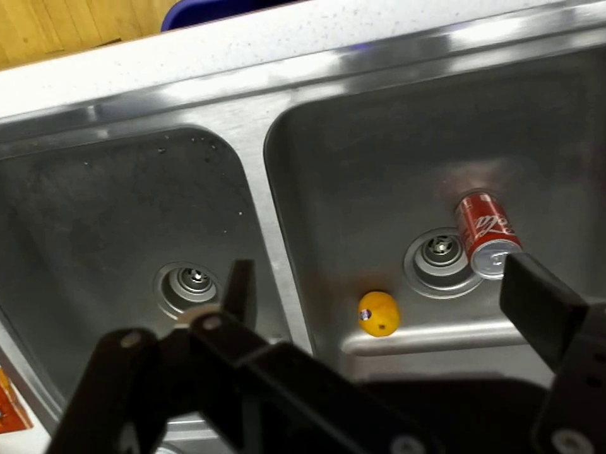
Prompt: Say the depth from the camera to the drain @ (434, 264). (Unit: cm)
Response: Roughly 67.3 cm.

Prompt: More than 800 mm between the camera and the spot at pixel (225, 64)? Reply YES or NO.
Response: NO.

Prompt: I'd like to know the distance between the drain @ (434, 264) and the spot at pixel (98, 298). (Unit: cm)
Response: Roughly 51.0 cm.

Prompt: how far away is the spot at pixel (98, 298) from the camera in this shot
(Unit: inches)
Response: Roughly 27.8 in.

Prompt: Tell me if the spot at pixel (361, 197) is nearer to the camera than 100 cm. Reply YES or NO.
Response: YES.

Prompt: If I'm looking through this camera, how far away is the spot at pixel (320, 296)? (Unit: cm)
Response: Roughly 62.9 cm.

